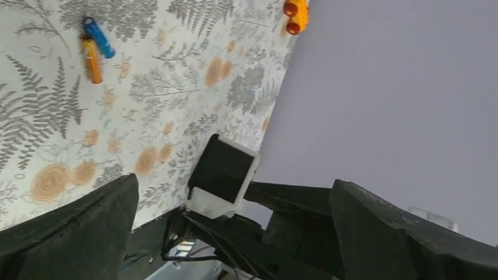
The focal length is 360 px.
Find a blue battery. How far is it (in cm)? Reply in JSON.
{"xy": [92, 28], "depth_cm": 30.4}
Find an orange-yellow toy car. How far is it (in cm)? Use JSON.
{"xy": [297, 9], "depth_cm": 70.7}
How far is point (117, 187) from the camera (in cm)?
12.6
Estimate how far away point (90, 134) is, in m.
0.361
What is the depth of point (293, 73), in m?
0.905
